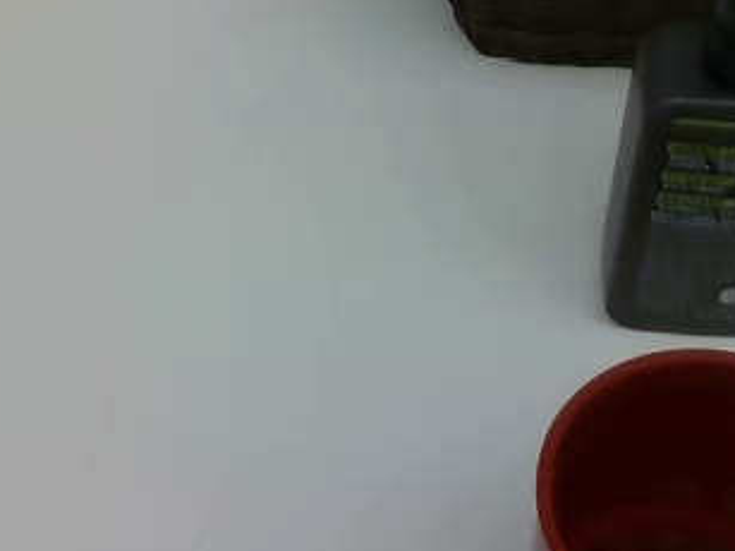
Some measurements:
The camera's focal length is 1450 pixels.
Input: What's the distance between the point at x=544, y=92 and the point at x=271, y=315? Use meters. Number only.
Output: 0.144
Input: Which one's nearer, the point at x=271, y=315 or the point at x=106, y=13?
Output: point at x=271, y=315
Input: closer to camera: the point at x=199, y=106 or the point at x=678, y=34?
Output: point at x=678, y=34
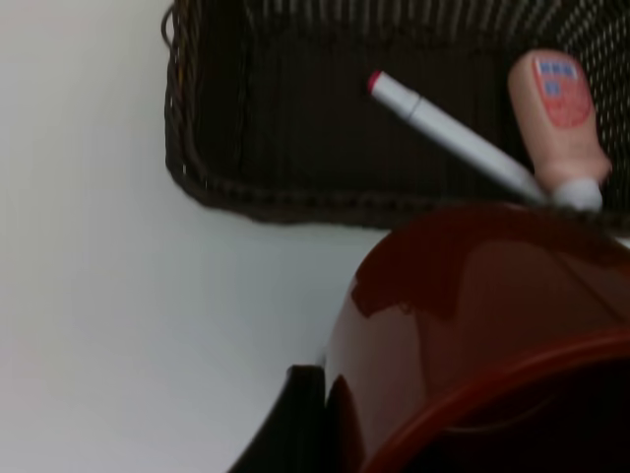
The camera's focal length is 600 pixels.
Input: What's the distance between the point at x=217, y=386 and the point at x=233, y=198? Use meters. Number only.
Output: 0.138
Input: closer to camera: the point at x=441, y=97 or the point at x=27, y=381?
Output: point at x=27, y=381
